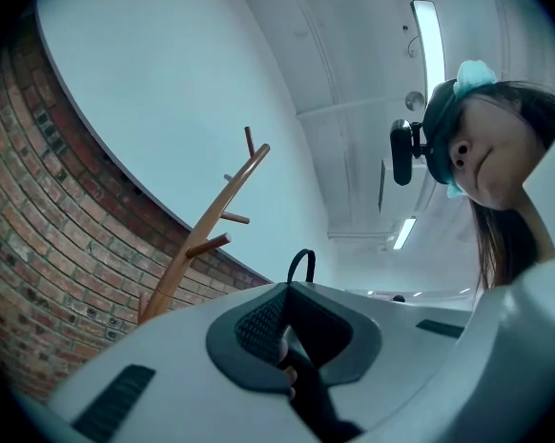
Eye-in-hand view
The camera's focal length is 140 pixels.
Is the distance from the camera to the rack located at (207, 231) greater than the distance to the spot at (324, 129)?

Nope.

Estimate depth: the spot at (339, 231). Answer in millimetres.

The spot at (339, 231) sits about 2800 millimetres away.

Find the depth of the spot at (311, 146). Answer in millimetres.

It's 1767 millimetres away.

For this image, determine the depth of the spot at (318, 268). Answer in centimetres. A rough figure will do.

Roughly 234 centimetres from the viewpoint.

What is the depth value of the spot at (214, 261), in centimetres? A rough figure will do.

That's 81 centimetres.

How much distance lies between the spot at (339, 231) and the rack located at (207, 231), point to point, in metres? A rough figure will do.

approx 2.89 metres

